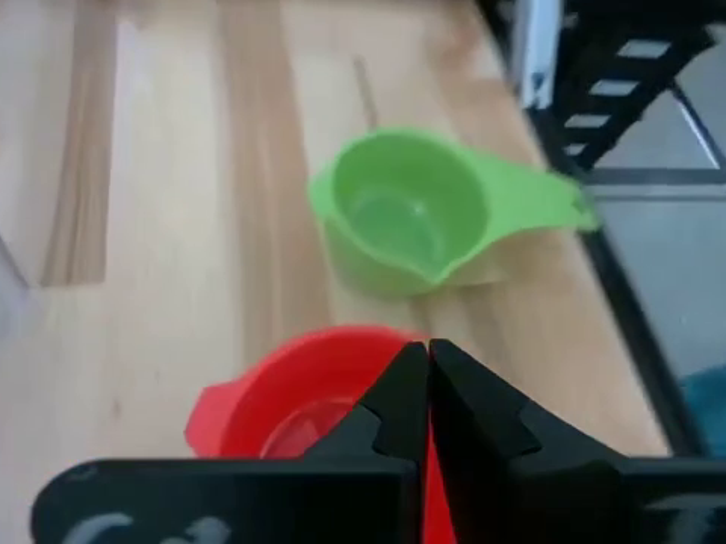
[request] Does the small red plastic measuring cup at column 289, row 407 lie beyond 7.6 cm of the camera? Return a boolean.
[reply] true
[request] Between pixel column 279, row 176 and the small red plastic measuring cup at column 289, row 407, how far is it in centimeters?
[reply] 12.6 cm
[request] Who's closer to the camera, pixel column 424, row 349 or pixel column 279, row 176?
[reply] pixel column 424, row 349
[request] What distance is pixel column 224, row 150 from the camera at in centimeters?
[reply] 24.5 cm
